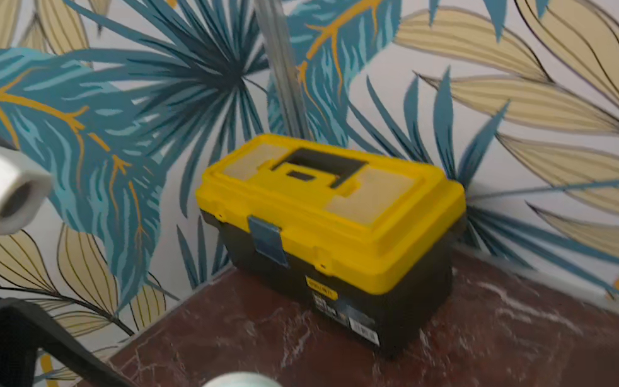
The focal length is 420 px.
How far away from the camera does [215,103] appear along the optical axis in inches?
28.60

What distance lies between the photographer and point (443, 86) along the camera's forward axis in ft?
1.992

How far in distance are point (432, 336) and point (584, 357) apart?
14.9cm

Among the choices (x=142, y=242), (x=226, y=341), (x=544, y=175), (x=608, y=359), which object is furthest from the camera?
(x=142, y=242)

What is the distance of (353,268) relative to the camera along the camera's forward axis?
1.464 feet

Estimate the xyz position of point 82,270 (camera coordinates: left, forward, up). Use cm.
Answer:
(36.6, 62.5, -11.5)

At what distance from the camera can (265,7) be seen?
736mm

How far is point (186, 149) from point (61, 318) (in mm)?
331

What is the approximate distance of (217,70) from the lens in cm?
71.5

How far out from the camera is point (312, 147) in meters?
0.636

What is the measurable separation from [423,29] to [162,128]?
0.402 m

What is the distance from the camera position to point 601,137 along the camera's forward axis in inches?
20.03

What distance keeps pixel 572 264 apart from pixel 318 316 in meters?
0.325

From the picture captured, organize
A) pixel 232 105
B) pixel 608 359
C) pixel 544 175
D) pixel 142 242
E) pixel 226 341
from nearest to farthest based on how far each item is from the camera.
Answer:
pixel 608 359, pixel 544 175, pixel 226 341, pixel 142 242, pixel 232 105

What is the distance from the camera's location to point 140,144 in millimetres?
648

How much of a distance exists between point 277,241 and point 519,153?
31.6 cm

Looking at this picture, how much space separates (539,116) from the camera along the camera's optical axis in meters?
0.541

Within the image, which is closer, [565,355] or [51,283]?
[565,355]

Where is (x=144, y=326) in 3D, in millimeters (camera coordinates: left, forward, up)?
(306, 731, -228)

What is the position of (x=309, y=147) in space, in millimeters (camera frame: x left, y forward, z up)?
(7, 639, 62)

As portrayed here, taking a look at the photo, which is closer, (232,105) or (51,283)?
(51,283)

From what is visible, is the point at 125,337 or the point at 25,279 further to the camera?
the point at 125,337

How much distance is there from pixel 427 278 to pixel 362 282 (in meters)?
0.102
